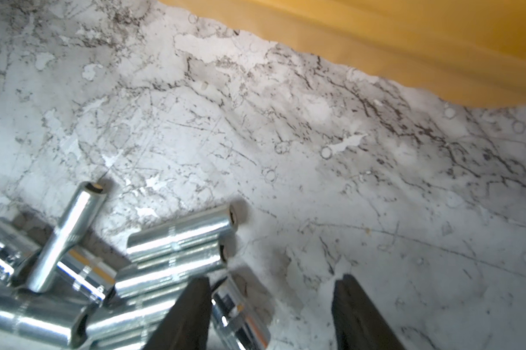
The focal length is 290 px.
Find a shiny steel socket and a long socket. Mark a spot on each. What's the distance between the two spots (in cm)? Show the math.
Shiny steel socket: at (203, 227), depth ≈ 12.3 cm
Long socket: at (168, 270), depth ≈ 12.2 cm
Gap in the image plane ≈ 2.2 cm
Depth gap = 12.3 - 12.2 = 0.1 cm
Total distance = √(gap in the image plane² + depth gap²) = √(2.2² + 0.1²) = 2.2 cm
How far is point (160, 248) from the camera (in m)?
0.12
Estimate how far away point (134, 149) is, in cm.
13.8
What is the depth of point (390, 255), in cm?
12.6
